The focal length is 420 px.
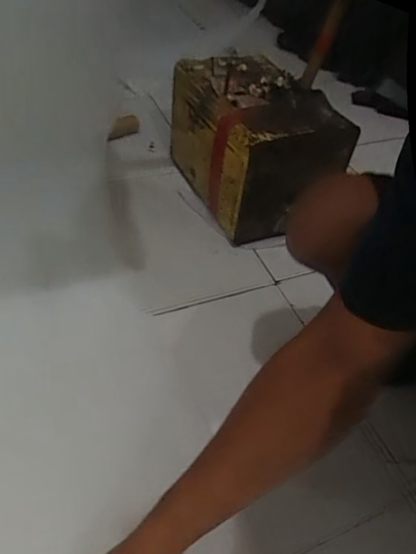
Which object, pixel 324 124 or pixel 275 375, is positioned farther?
pixel 324 124

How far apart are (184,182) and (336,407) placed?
0.737m

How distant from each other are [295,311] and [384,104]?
1.028m

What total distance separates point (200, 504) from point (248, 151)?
54.5 cm

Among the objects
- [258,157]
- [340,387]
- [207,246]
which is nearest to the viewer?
[340,387]

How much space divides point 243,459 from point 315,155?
603 millimetres

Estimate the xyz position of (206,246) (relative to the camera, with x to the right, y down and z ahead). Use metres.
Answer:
(-0.003, -0.063, 0.879)

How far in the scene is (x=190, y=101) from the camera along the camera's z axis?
2.822 feet

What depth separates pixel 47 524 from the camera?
2.356ft

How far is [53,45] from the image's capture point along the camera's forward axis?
30.0 centimetres

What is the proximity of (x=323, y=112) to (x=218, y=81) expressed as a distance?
230 millimetres

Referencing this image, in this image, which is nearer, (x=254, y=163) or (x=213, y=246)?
(x=254, y=163)

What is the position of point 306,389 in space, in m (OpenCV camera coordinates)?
(0.083, 0.095, 0.355)

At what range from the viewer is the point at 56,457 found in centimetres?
74.5

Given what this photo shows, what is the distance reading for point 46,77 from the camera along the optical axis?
35.2 cm

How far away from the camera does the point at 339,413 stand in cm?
35.7

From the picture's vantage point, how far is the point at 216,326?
77.6cm

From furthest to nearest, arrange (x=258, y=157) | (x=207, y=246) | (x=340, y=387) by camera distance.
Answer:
(x=207, y=246) > (x=258, y=157) > (x=340, y=387)

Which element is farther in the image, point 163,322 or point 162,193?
point 162,193

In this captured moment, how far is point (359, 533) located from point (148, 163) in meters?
0.885

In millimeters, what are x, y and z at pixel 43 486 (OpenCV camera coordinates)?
(-286, 365, 735)

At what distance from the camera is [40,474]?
29.11 inches

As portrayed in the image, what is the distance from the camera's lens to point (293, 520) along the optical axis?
0.528 metres
